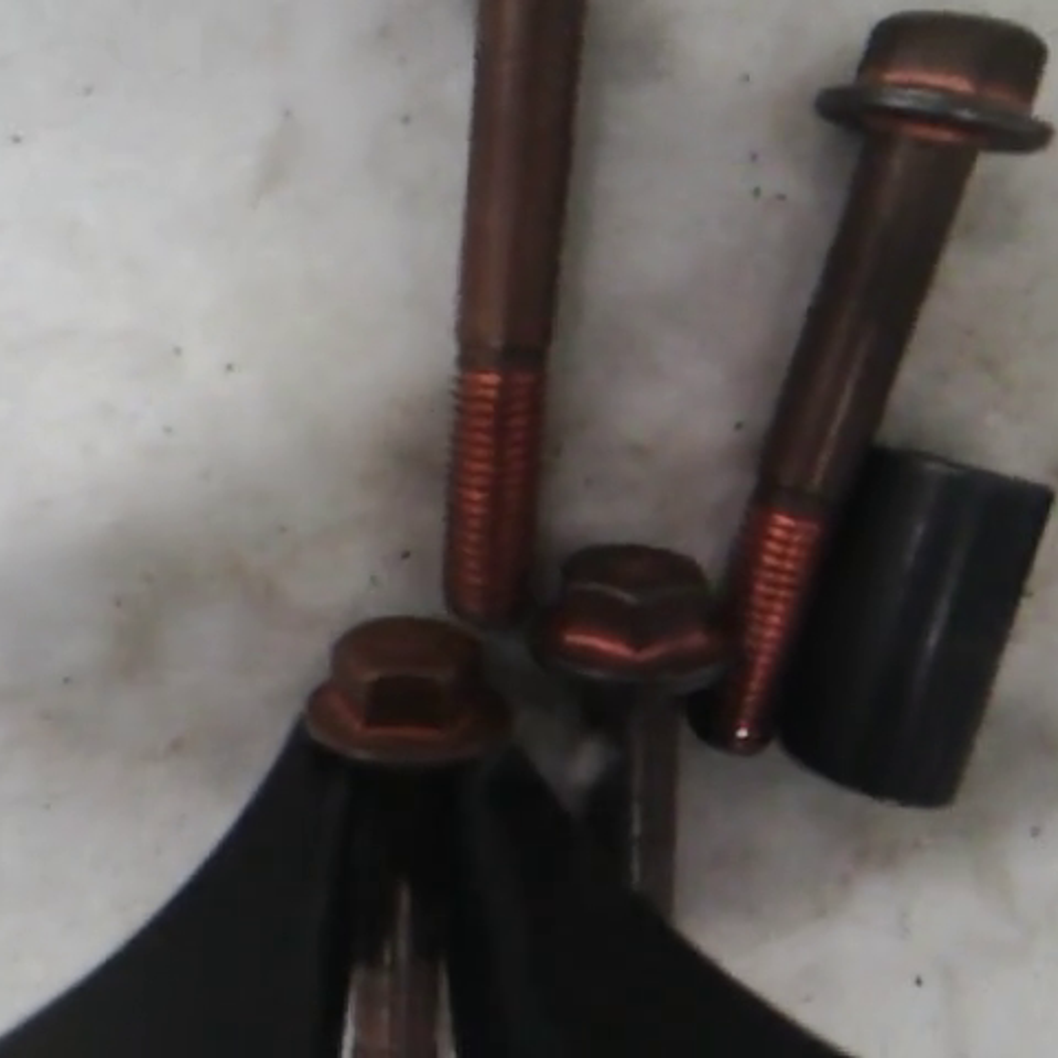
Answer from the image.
Query: Depth to the bolt at 404,688, please.
Result: Approx. 103 millimetres
Query: length the sleeve at 922,629 please
Result: Approx. 33 millimetres
Query: The bolt at 404,688 to the sleeve at 922,629, how far?
Result: Approx. 50 millimetres
